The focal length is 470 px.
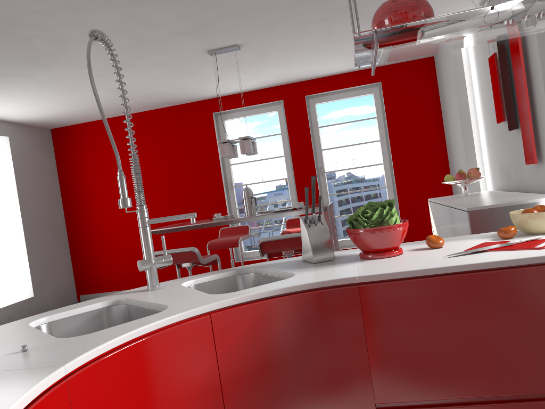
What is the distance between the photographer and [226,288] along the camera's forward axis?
1.90 meters

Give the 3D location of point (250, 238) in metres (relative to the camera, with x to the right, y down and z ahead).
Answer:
(-0.30, 0.48, 6.66)

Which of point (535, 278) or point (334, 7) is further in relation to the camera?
point (334, 7)

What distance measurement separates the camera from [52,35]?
11.8 ft

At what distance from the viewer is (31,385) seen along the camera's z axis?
2.85ft

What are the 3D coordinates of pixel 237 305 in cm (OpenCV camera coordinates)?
(-10, 30, 140)

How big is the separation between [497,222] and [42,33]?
3.53 metres

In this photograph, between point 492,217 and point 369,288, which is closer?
point 369,288

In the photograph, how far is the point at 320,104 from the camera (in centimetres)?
640

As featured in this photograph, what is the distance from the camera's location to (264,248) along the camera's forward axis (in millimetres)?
3529

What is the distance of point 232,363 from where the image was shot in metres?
1.37

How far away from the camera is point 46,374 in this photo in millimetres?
920

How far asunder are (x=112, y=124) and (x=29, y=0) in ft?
12.9

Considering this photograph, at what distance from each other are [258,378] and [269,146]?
5.32 metres

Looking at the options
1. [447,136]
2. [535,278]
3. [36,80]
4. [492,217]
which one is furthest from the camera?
[447,136]

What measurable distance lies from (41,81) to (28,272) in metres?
2.74

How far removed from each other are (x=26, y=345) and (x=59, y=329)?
0.44 meters

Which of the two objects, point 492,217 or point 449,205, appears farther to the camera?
point 449,205

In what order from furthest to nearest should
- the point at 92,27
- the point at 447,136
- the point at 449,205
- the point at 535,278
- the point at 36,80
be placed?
the point at 447,136, the point at 36,80, the point at 449,205, the point at 92,27, the point at 535,278

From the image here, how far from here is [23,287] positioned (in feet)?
20.3

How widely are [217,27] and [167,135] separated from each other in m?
2.97

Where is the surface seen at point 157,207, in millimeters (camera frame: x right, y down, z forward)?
(-1642, 42, 6756)

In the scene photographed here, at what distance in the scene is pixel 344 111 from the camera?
6344 mm
